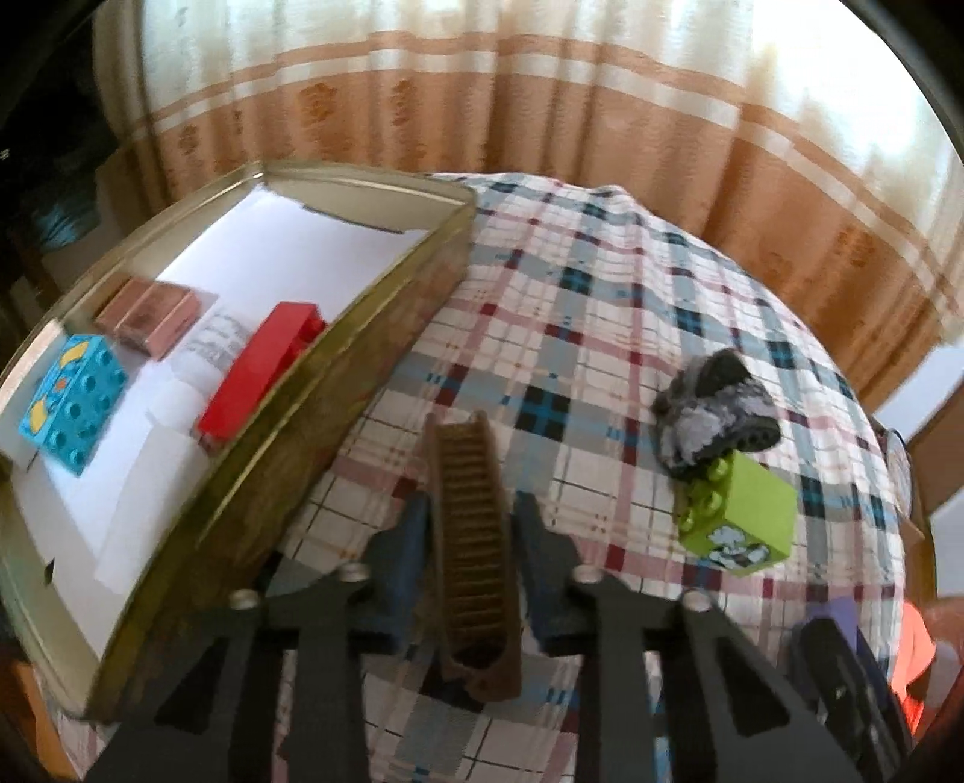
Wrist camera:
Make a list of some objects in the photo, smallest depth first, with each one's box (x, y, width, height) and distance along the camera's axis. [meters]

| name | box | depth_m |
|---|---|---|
| gold cardboard box | [0, 162, 475, 560] | 0.080 |
| green toy block | [678, 451, 119, 124] | 0.098 |
| white plastic bottle | [171, 307, 83, 94] | 0.104 |
| red toy block | [197, 302, 130, 141] | 0.119 |
| gray black fabric bundle | [653, 349, 128, 131] | 0.128 |

